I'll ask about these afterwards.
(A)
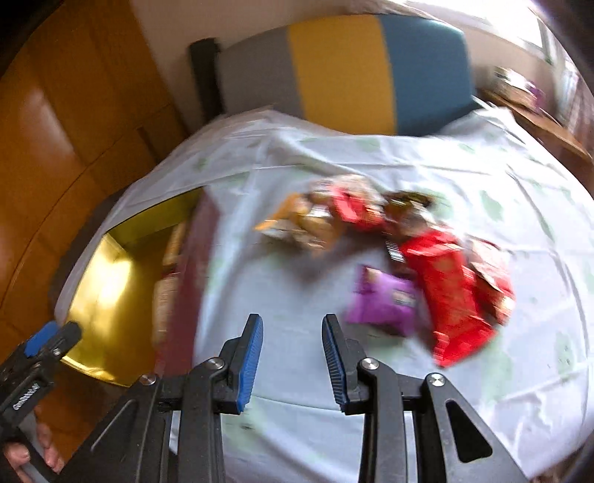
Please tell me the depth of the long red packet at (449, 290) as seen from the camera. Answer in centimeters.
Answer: 15.4
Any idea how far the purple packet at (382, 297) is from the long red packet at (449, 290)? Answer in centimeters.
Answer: 6.1
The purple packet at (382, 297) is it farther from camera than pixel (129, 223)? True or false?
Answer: False
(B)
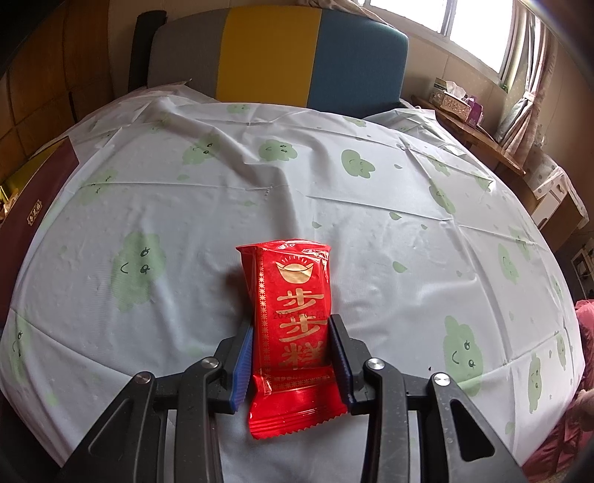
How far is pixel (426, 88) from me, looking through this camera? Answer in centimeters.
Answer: 82.6
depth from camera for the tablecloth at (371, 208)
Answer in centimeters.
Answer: 20.2
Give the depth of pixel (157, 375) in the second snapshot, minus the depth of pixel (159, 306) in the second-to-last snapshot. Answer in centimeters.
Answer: -12.1
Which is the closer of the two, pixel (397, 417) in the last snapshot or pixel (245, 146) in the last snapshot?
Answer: pixel (397, 417) in the last snapshot
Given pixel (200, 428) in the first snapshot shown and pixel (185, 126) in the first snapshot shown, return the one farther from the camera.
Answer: pixel (185, 126) in the first snapshot shown
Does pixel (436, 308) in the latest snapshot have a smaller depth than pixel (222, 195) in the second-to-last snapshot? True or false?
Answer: True
